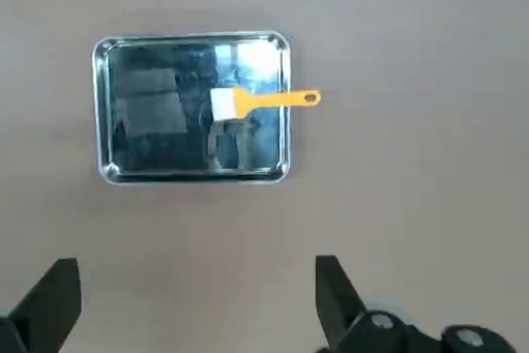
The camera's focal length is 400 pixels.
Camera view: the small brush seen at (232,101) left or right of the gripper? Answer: Right, as far as I can tell.
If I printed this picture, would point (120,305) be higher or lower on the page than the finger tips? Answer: In the picture, point (120,305) appears lower than the finger tips.
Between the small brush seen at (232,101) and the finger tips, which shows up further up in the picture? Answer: In the picture, the small brush seen at (232,101) appears further up.
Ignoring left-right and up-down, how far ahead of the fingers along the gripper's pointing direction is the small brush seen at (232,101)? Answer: The small brush seen at (232,101) is 40.5 centimetres ahead.
